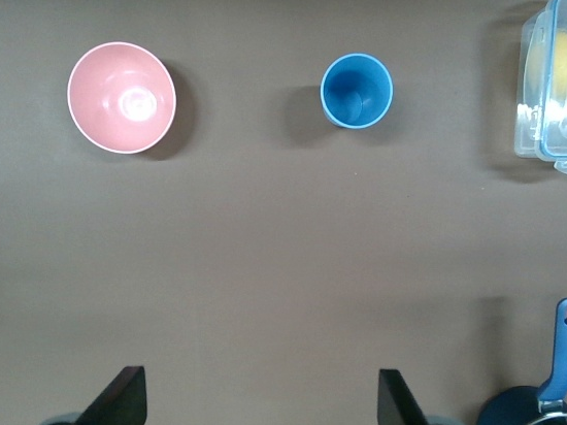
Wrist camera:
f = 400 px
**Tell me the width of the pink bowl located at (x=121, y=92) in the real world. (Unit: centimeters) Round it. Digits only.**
14

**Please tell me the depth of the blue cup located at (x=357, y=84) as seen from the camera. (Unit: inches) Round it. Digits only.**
21

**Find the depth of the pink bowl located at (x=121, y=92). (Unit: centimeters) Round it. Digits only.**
54

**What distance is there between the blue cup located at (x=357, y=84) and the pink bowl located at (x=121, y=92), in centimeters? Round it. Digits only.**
32

